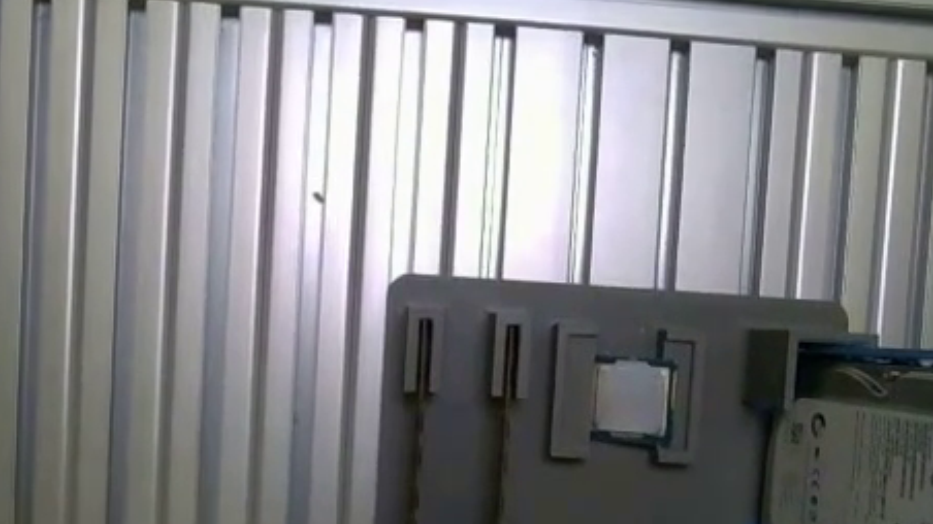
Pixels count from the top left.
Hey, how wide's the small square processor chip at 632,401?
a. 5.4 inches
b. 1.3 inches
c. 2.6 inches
b.
